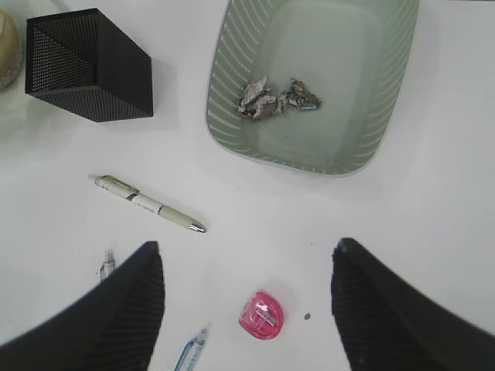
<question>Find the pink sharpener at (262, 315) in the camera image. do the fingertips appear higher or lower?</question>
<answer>higher</answer>
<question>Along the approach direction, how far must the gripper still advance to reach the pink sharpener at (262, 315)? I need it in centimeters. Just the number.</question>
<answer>17.7</answer>
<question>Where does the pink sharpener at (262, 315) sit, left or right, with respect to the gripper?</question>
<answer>right</answer>
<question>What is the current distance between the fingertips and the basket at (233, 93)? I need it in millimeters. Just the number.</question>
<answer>283</answer>
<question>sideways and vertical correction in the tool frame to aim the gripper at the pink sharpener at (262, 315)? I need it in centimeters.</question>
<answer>1.9 to the right, then 20.8 down</answer>
